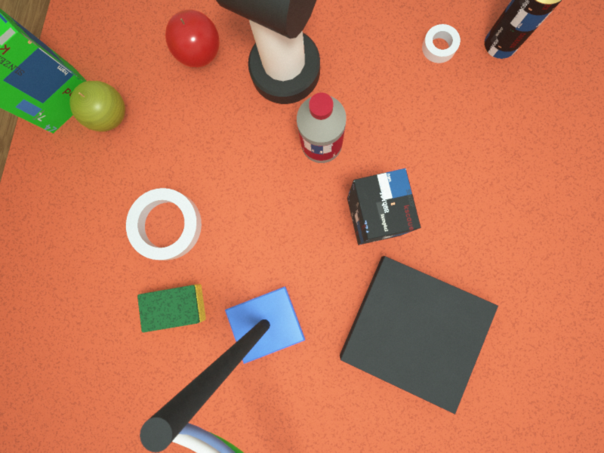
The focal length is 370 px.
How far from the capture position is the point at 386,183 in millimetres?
454

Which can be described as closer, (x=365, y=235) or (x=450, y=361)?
(x=365, y=235)

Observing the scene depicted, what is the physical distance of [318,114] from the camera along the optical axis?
17.79 inches

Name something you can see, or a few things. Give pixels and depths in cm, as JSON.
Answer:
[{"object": "box", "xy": [382, 207], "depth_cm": 45.1}]

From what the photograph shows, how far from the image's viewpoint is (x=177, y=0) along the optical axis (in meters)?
0.640

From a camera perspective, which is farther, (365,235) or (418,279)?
(418,279)

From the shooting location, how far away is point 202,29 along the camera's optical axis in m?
0.556

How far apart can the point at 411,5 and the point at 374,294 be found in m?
0.481

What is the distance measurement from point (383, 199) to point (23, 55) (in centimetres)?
51.4

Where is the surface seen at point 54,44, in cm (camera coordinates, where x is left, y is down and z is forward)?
(43.4, -32.0, 64.5)

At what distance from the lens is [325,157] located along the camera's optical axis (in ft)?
1.848

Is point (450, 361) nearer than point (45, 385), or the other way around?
point (450, 361)

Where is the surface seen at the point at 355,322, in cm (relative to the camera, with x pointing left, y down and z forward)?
(-8.0, 14.1, 54.1)

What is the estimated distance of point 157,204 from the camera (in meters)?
0.602

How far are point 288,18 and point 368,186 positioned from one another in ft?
0.685

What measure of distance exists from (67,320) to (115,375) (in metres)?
0.120

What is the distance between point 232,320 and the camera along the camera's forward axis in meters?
0.561

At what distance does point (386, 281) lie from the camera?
53.7 cm
